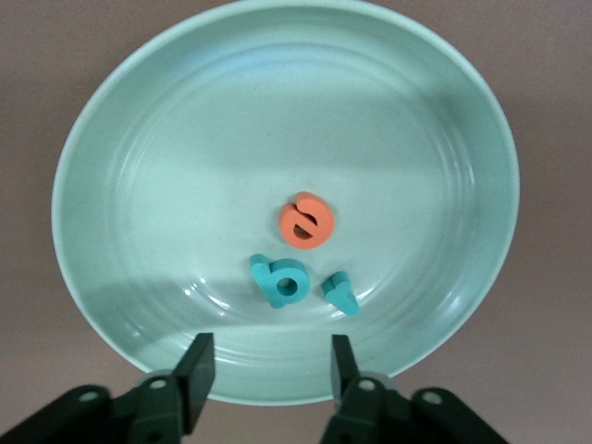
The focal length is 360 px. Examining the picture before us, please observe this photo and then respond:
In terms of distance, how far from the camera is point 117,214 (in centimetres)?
15.5

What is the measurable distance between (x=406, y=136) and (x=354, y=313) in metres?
0.10

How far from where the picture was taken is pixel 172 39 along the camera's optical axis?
0.11m

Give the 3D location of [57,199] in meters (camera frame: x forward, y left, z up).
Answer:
(0.131, 0.089, 0.009)

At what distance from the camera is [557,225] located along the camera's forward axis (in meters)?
0.20

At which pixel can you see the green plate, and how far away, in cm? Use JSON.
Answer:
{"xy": [111, 121], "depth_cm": 12.8}

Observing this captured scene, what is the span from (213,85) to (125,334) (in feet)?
0.40

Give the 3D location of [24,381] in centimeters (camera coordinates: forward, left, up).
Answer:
(21.0, 16.2, -9.3)

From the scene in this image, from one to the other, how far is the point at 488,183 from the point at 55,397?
0.27 meters

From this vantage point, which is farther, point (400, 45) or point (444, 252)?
point (444, 252)

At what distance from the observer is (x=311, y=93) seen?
145 millimetres

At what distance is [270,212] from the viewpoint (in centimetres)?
17.0

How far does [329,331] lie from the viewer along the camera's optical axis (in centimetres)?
20.8

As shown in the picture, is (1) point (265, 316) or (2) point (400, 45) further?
(1) point (265, 316)

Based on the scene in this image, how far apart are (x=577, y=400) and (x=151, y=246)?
0.34 m

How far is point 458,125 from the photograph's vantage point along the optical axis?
0.494ft

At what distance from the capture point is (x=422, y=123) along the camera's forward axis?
0.507ft

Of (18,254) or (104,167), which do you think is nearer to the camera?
(104,167)
